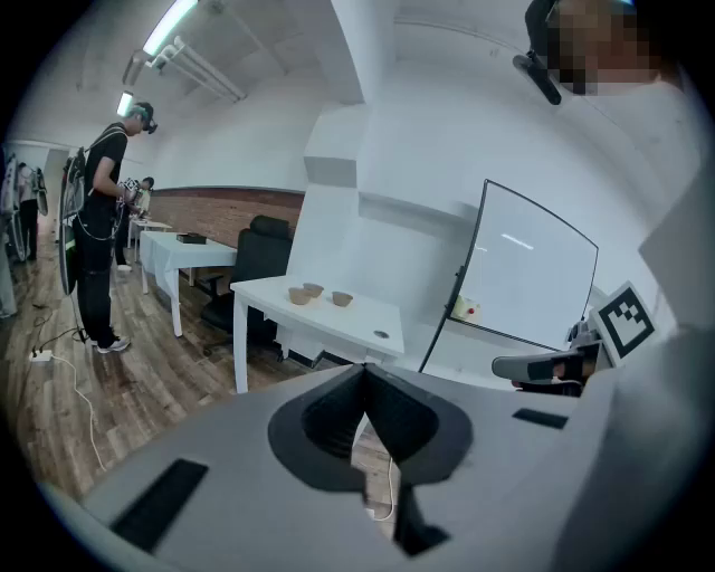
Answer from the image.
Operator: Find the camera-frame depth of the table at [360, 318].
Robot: 0.78 metres.
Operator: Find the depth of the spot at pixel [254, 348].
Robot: 1.31 metres.
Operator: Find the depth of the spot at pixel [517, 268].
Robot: 0.83 metres.
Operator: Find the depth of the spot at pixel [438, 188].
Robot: 1.02 metres.
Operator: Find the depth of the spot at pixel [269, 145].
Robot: 1.26 metres.
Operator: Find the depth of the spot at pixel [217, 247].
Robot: 1.38 metres.
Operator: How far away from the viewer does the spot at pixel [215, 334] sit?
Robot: 1.24 metres.
